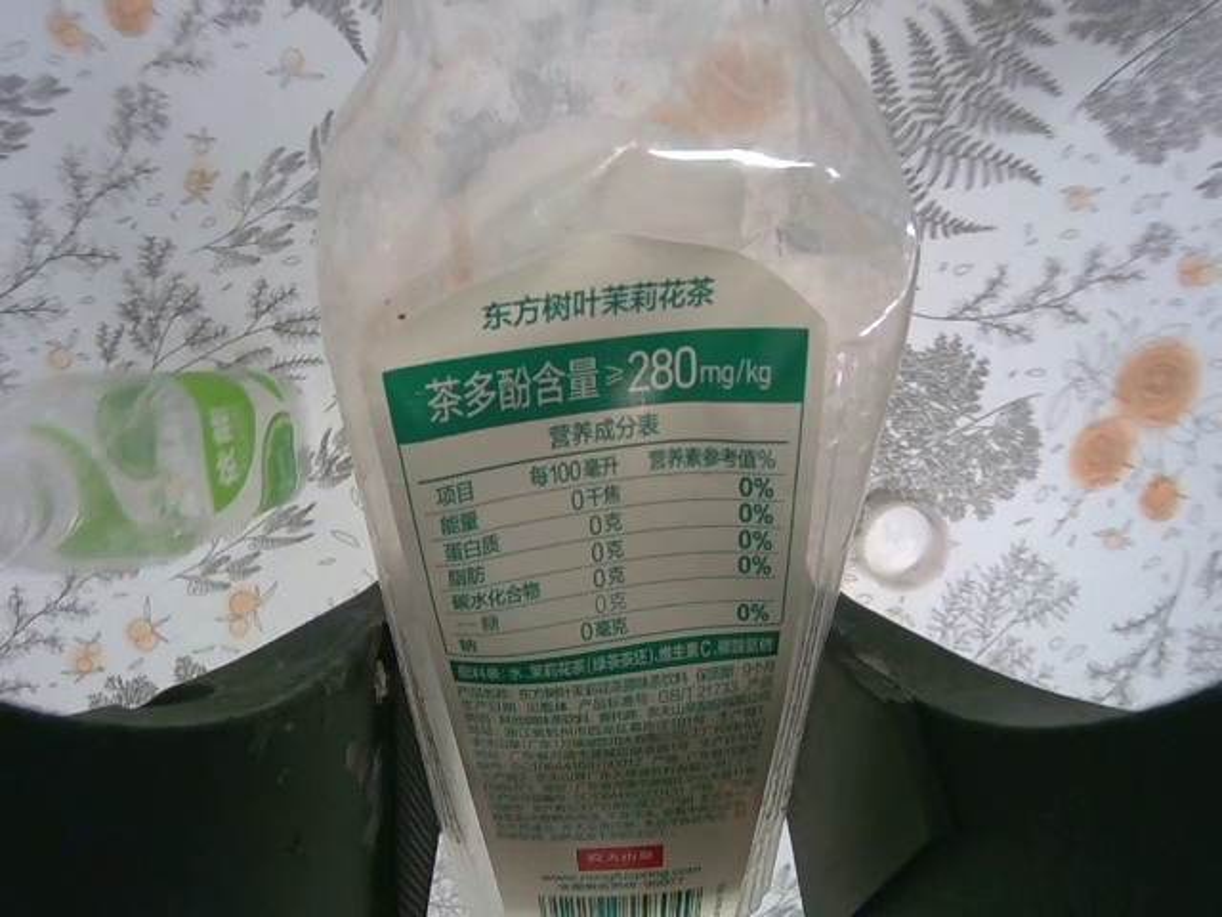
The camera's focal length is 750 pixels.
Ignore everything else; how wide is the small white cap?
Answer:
About 4.5cm
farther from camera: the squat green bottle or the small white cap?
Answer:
The small white cap
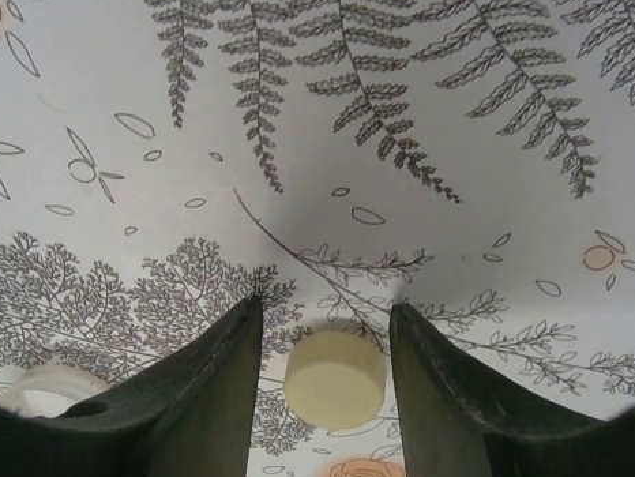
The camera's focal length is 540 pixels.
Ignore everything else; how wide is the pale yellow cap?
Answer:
About 2.8cm
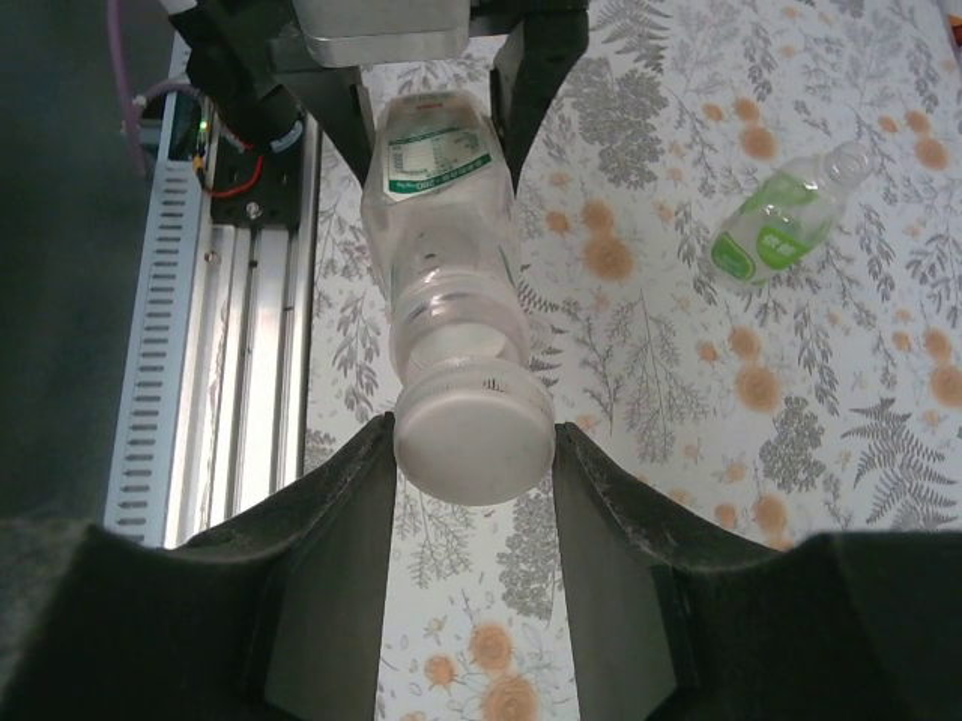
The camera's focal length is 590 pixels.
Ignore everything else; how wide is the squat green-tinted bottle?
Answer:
About 6.3cm
